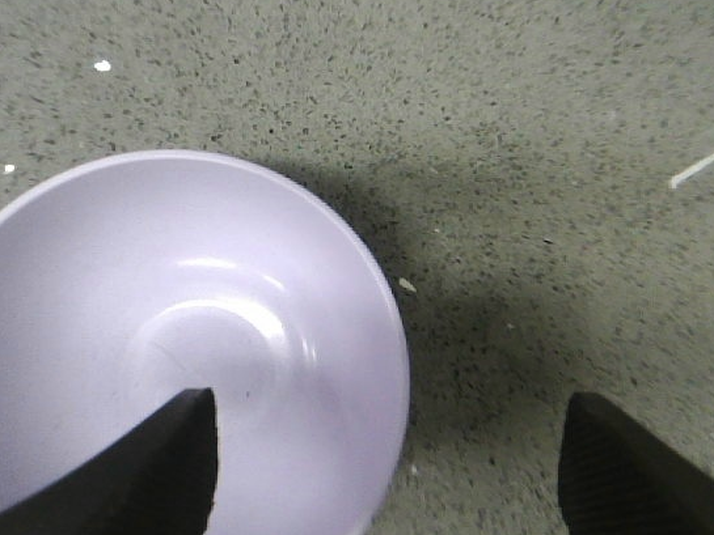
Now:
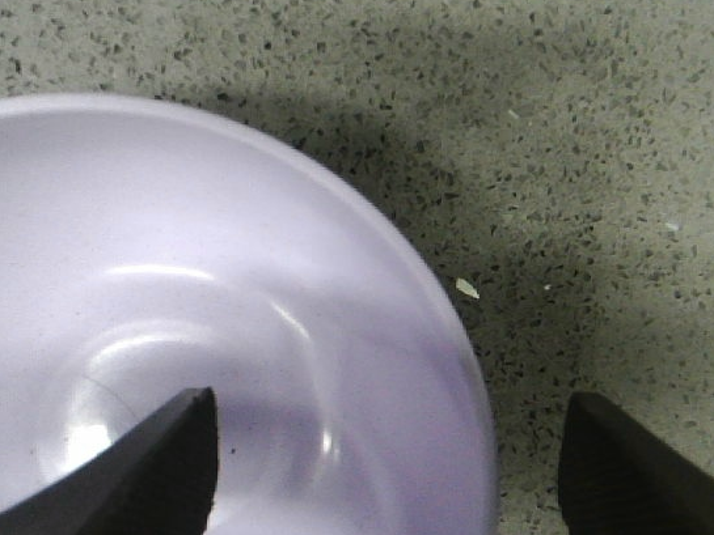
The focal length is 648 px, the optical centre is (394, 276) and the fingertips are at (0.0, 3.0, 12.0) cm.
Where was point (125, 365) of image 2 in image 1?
[178, 334]
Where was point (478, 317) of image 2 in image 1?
[415, 304]
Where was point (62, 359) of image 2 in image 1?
[137, 328]
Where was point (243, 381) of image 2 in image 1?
[253, 346]
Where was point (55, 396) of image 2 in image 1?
[131, 355]
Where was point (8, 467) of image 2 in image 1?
[98, 402]
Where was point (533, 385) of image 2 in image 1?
[456, 351]
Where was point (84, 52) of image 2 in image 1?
[155, 138]
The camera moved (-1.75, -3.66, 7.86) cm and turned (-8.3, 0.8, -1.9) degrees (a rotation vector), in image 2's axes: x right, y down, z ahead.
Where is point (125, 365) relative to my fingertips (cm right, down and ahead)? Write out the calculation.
Same point in image 1: (178, 334)
Lens distortion: small
Corrected for the turn = (178, 334) rotated by (8.3, -0.8, 1.9) degrees = (168, 233)
Parallax in y = 233 − 365 = -132 px
Pixels from centre = 233 − 276 = -43 px
Depth = (focal length × move down − pixels from centre × move ahead) / parallax = (648 × (-3.66) − (-43) × 7.86) / (-132) = (-2371.68 − (-337.98)) / (-132) = -2033.7 / (-132) = 15.4 cm
Right of the camera = (x − centre x) × depth / focal length = (125 − 394) × 15.4 / 648 = -6.4 cm
Down from the camera = (y − centre y) × depth / focal length = (365 − 276) × 15.4 / 648 = 2.1 cm
Offset = (right, down, depth) − fingertips = (-6.4, 2.1, 15.4) − (0.0, 3.0, 12.0) = (-6.4, -0.9, 3.4) cm
Between the fingers? no
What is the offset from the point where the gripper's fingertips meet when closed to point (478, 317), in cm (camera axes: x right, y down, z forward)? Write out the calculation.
Same point in image 1: (415, 304)
Lens distortion: small
Corrected for the turn = (415, 304) rotated by (8.3, -0.8, 1.9) degrees = (407, 210)
Parallax in y = 210 − 317 = -107 px
Pixels from centre = 210 − 276 = -66 px
Depth = (focal length × move down − pixels from centre × move ahead) / parallax = (648 × (-3.66) − (-66) × 7.86) / (-107) = (-2371.68 − (-518.76)) / (-107) = -1852.92 / (-107) = 17.3 cm
Right of the camera = (x − centre x) × depth / focal length = (478 − 394) × 17.3 / 648 = 2.2 cm
Down from the camera = (y − centre y) × depth / focal length = (317 − 276) × 17.3 / 648 = 1.1 cm
Offset = (right, down, depth) − fingertips = (2.2, 1.1, 17.3) − (0.0, 3.0, 12.0) = (2.2, -1.9, 5.3) cm
Between the fingers? no
